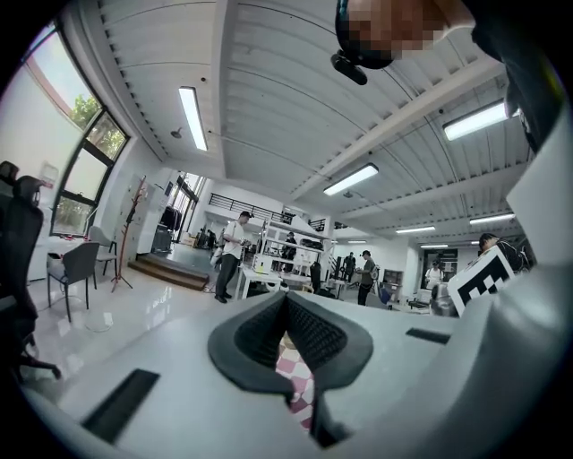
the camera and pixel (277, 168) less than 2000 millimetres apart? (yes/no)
No
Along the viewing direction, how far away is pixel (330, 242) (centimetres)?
Somewhere near 403.0 centimetres.
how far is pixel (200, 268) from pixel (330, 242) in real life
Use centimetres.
Just about 390.5 centimetres.
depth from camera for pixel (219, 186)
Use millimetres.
About 5433 millimetres from the camera.
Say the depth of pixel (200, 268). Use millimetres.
Roughly 3343 millimetres from the viewpoint.
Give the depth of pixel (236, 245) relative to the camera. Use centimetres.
Somewhere near 239.4 centimetres.
